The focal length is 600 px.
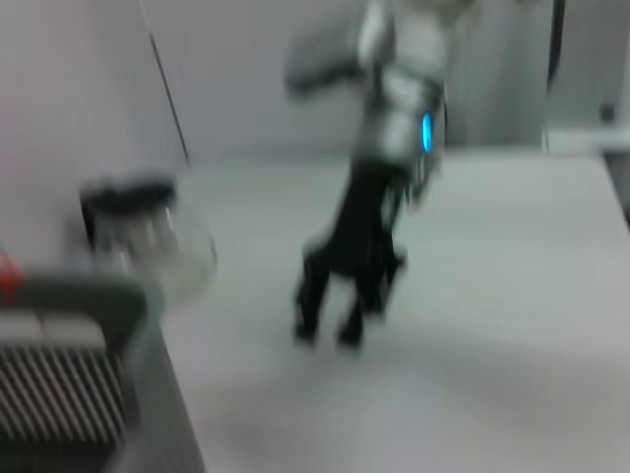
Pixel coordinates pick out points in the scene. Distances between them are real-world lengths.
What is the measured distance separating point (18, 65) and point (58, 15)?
0.099 meters

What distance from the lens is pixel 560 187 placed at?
2.373 ft

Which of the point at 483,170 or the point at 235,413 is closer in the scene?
the point at 235,413

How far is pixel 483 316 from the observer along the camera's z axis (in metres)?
0.556

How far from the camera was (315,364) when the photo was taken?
53.5 centimetres

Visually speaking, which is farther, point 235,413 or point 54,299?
point 235,413

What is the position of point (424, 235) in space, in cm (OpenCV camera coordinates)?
(13.2, -0.6, 68.2)

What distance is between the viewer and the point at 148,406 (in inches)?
11.86

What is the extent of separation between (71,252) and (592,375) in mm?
538

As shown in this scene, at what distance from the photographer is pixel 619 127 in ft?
4.480

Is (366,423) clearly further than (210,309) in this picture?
No

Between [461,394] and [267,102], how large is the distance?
0.530 metres

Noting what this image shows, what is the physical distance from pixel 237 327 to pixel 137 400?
295 millimetres

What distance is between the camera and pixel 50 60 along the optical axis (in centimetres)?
66.0

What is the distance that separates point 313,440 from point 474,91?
0.561 m

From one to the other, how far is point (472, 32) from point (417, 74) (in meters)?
0.419

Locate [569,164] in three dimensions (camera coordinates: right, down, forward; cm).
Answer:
(33.0, -9.7, 76.7)

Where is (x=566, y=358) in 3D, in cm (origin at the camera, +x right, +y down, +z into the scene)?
(21.3, 9.8, 50.1)

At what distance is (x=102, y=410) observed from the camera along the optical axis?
0.448 meters

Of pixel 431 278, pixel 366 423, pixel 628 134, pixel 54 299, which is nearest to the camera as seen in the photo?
pixel 54 299

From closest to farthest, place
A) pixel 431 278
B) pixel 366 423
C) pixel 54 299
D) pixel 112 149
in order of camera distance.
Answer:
pixel 54 299, pixel 366 423, pixel 431 278, pixel 112 149

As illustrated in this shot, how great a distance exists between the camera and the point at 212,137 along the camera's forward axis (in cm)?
90.8

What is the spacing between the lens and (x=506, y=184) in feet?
2.454
